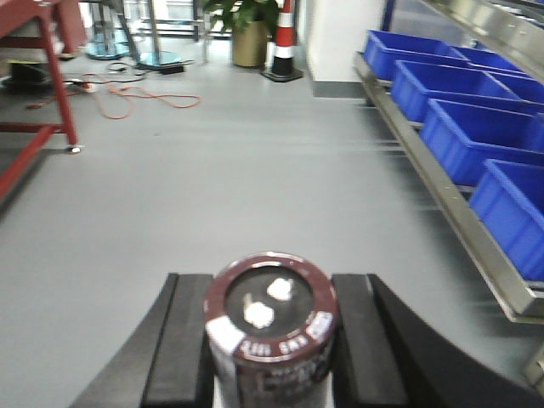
<question>At which pixel can you see a blue plastic bin, and how far away, in cm?</question>
<answer>(459, 140), 143 cm</answer>
<question>If I drew a straight line from the spot at (304, 87) to the spot at (342, 294), how long would it be?</question>
<answer>From the spot at (304, 87) to the spot at (342, 294) it is 283 cm.</answer>
<question>How much distance separates the camera from the spot at (330, 35)?</question>
<answer>The spot at (330, 35) has a depth from the camera of 260 cm.</answer>
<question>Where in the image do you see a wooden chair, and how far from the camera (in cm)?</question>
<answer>I can't tell, because I don't see any wooden chair.</answer>
